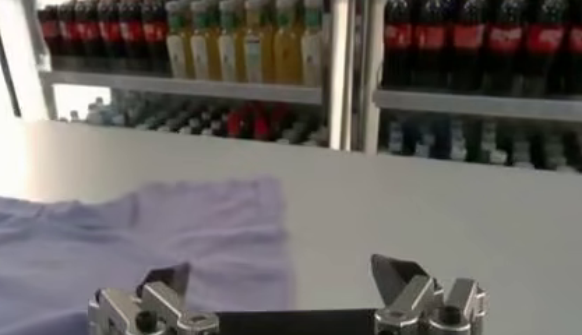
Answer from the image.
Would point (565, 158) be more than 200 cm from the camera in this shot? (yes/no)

No

